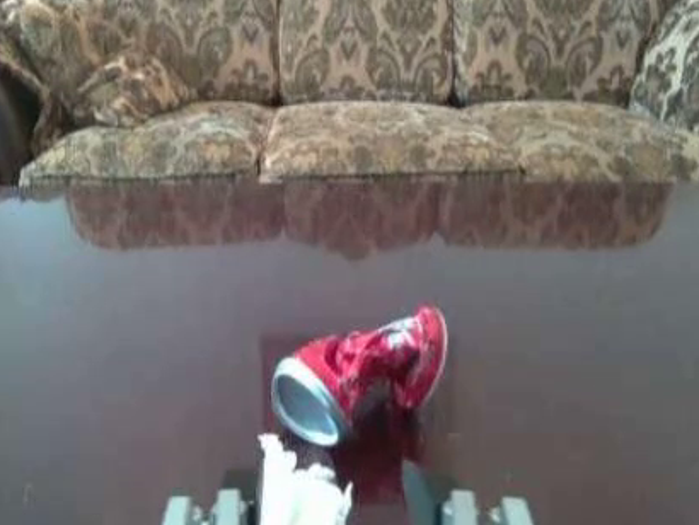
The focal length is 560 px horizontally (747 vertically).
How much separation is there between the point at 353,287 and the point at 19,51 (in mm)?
1117

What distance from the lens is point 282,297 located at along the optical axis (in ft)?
1.764

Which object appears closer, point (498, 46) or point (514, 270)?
point (514, 270)

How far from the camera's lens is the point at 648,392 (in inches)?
17.51

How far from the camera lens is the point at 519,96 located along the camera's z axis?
173.6 centimetres

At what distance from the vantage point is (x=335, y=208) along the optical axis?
0.745 meters

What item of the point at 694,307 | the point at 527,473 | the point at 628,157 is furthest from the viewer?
the point at 628,157

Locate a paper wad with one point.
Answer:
(295, 498)

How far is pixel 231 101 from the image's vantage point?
168.4cm

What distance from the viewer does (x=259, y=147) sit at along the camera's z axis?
130.7cm

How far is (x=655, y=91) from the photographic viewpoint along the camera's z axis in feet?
5.415

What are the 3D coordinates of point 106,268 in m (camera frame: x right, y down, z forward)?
(-0.263, 0.005, 0.578)

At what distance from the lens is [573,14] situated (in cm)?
171.1

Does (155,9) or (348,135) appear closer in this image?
(348,135)

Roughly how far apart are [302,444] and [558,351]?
24.1 centimetres

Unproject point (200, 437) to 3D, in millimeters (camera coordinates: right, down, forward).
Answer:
(-102, 89, 366)

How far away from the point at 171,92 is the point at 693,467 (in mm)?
1392

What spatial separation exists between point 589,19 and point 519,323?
4.696ft
